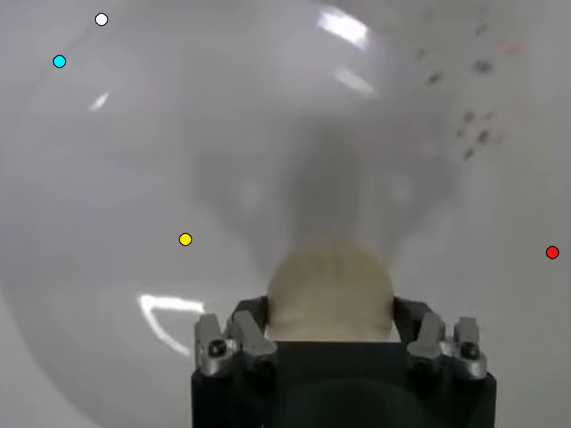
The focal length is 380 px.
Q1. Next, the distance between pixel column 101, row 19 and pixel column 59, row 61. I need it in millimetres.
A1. 42 millimeters

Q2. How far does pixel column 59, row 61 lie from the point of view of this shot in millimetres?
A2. 276 millimeters

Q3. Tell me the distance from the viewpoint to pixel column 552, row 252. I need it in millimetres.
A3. 293 millimeters

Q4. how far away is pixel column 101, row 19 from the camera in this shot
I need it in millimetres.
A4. 278 millimeters

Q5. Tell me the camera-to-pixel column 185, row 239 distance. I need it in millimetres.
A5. 280 millimeters

